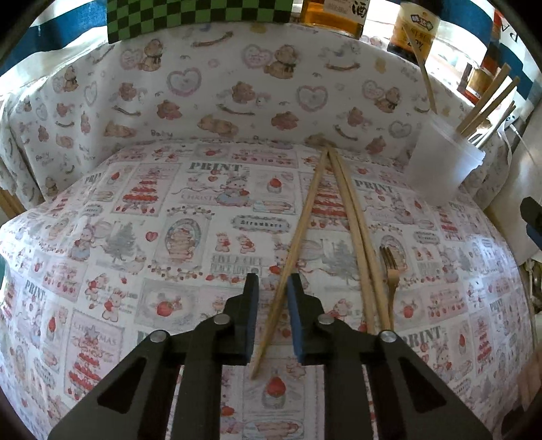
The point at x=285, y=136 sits 0.230 metres from the camera.
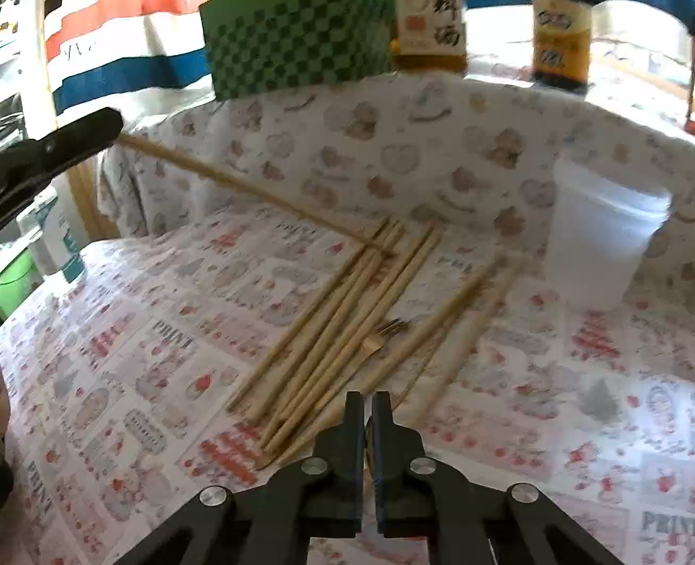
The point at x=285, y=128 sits 0.319 metres from the camera.
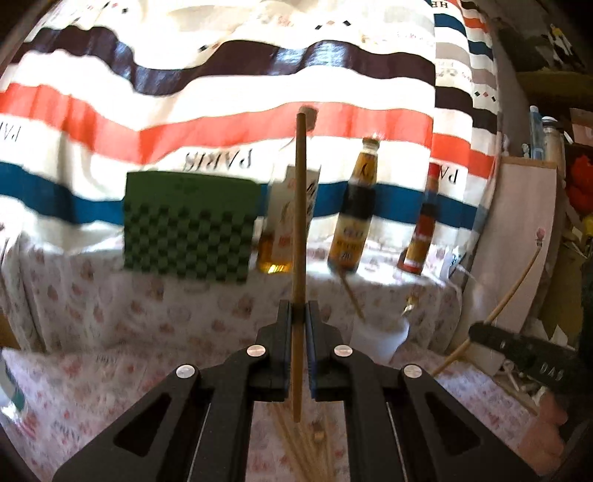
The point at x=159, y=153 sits 0.284 metres from the camera.
